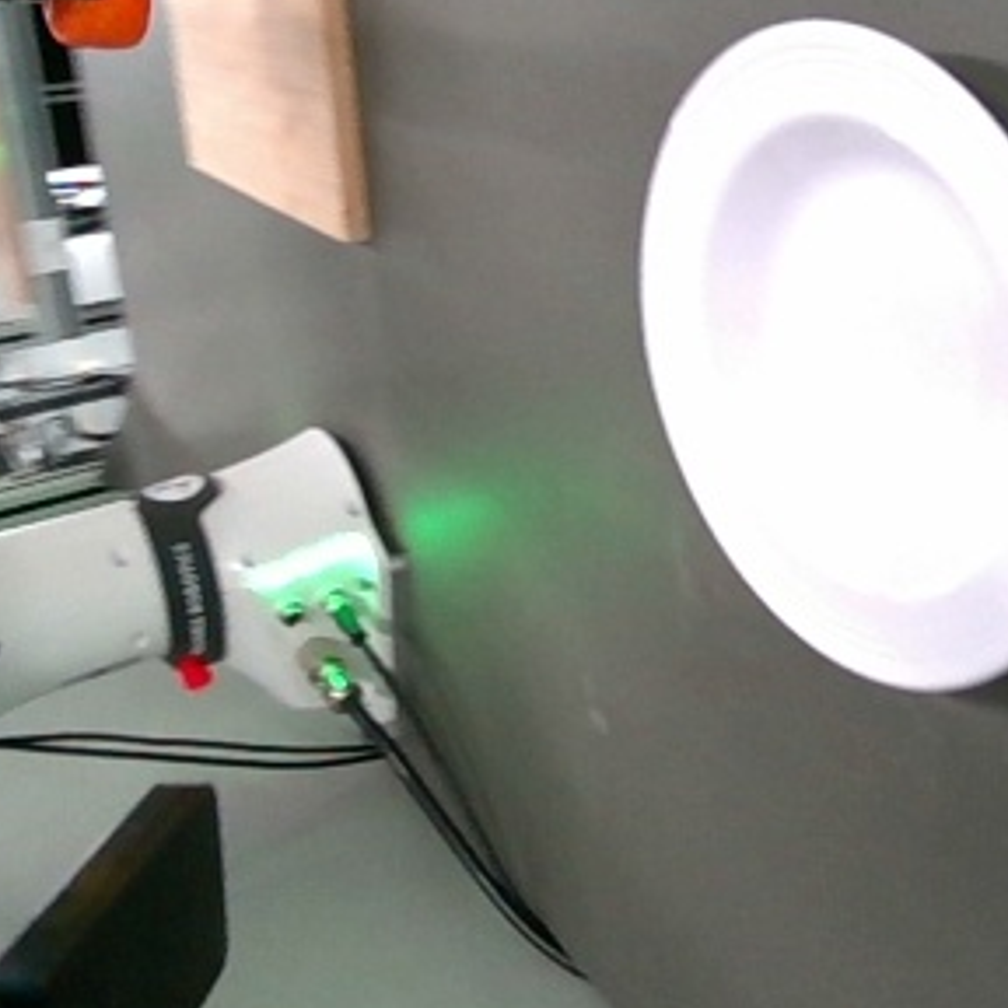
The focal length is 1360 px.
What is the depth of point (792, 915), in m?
0.590
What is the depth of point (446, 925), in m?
0.850
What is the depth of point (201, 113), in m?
1.036
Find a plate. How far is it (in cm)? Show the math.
Pixel: (880, 348)
Opposite edges: (765, 29), (983, 683)
Span in the image = √((983 − 765)² + (683 − 29)²) = 689 px
Real span ≈ 21.3 cm
Distance from the camera = focal length × real span / span in the image = 1360 × 21.3 / 689 = 42.0 cm
